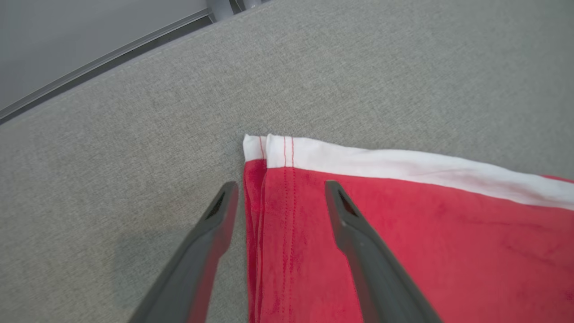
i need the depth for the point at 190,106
0.165 m.
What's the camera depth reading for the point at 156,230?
0.148 m.
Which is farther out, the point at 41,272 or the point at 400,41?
The point at 400,41.
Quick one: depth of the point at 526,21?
0.238 m.
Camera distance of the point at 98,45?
0.352 m.
